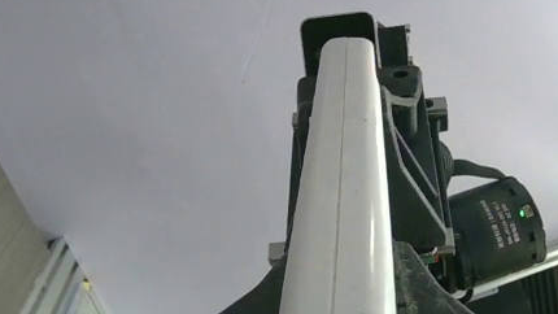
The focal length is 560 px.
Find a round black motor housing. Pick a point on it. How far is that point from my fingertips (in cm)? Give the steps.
Where the fingertips would meet: at (343, 249), depth ≈ 14.9 cm
Round black motor housing: at (495, 212), depth ≈ 32.7 cm
Ahead = object depth - fingertip depth = 32.7 - 14.9 = 17.8 cm
Right of the fingertips ≈ 8.4 cm
Down from the fingertips ≈ 0.0 cm
Total distance = √(ahead² + right² + down²) = √(17.8² + 8.4² + 0.0²) = 19.7 cm
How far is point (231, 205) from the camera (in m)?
0.81
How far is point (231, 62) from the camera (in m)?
0.73
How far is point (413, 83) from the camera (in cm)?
26.5
